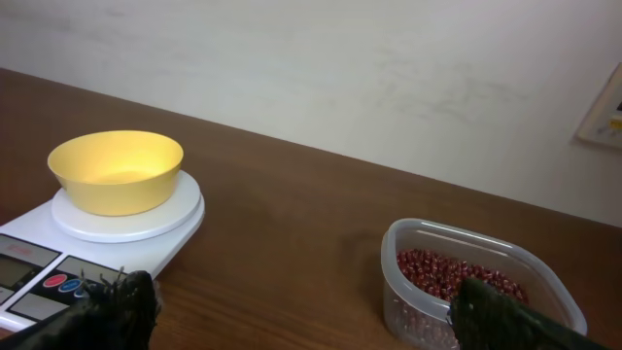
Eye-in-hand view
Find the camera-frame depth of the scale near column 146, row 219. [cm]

31.1 centimeters.

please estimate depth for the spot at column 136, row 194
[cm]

29.5 centimeters.

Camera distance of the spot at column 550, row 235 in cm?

50.5 centimeters.

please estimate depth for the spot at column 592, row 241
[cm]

51.4 centimeters.

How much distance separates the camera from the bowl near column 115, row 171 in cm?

36.6 centimeters.

